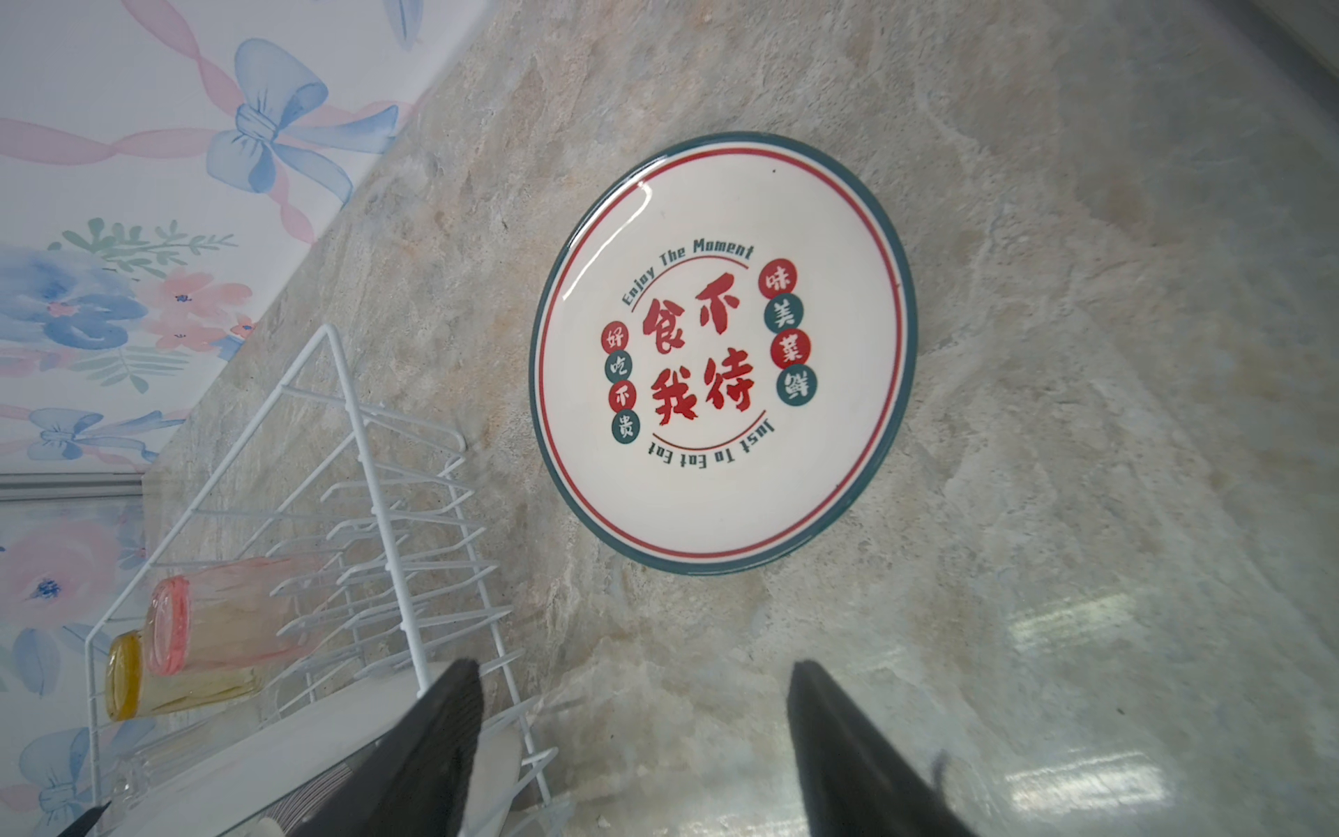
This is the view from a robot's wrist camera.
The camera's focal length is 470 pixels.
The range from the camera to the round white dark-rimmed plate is 0.237 m.
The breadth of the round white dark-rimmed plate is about 0.194 m.
